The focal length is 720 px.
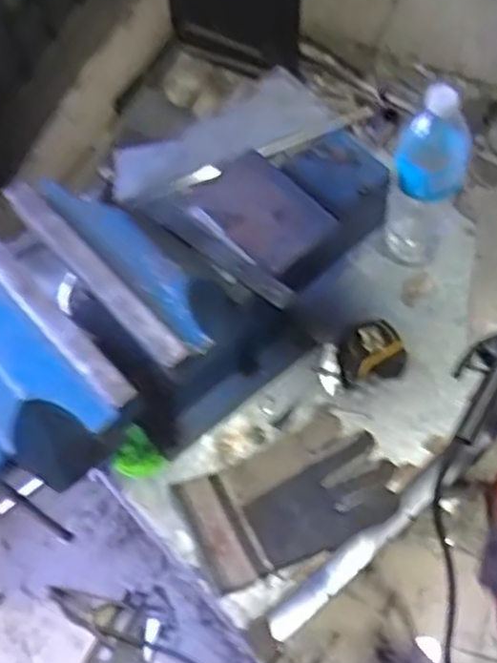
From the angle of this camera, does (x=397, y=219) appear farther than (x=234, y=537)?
Yes

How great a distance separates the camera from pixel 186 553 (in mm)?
807

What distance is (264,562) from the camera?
0.776m

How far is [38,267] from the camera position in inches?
38.80

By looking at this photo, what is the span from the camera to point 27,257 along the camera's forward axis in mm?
984

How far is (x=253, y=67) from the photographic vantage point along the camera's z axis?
1958 millimetres

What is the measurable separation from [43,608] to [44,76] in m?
1.117

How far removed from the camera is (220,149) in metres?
1.156

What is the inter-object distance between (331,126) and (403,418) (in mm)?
489

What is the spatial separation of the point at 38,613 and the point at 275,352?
74.9 cm

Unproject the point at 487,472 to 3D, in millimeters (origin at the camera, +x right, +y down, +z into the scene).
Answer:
(473, 279, 1361)

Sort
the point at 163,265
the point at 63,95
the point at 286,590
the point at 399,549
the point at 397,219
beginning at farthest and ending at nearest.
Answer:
the point at 63,95
the point at 399,549
the point at 397,219
the point at 286,590
the point at 163,265

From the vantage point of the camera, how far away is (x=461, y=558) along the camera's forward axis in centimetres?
128.9

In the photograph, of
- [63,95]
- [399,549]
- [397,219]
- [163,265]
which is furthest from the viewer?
[63,95]

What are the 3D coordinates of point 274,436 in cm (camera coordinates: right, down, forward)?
(3.2, 13.1, 87.5)

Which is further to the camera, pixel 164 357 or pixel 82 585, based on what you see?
pixel 82 585

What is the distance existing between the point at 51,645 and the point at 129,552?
208mm

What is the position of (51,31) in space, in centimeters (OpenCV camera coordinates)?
(-41.9, -63.7, 168.8)

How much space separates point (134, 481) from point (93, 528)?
56.3 cm

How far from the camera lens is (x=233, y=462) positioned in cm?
85.7

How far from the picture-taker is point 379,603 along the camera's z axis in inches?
49.19

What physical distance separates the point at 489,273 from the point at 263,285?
1.236 feet

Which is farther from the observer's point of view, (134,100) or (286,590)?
(134,100)
